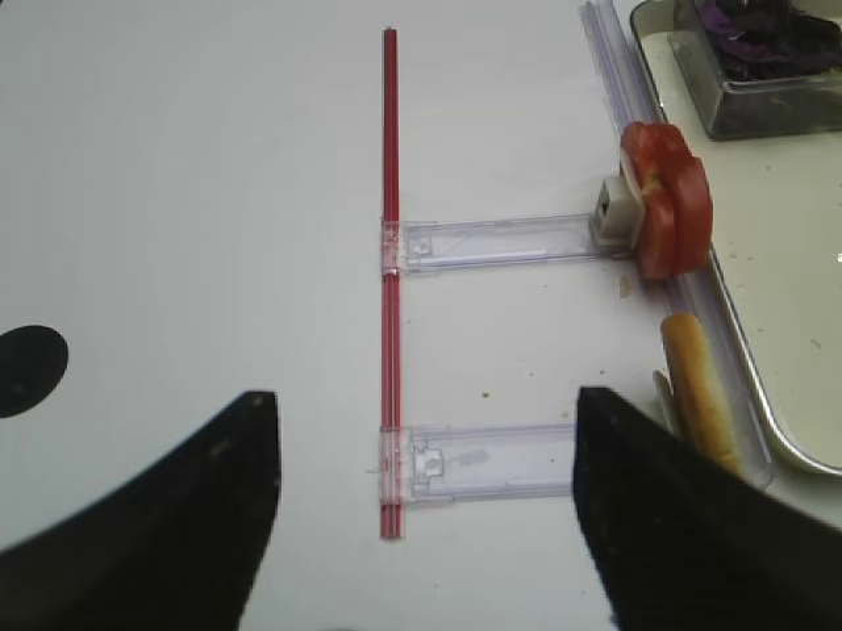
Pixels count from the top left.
Estimate depth: the pale bun at 697,387. [inches]
In camera coordinates, the pale bun at 697,387 has a depth of 10.1 inches.
In which lateral direction, left or right, does the pale bun at 697,387 sit relative to the gripper?
To reach the pale bun at 697,387, the hand has to go right.
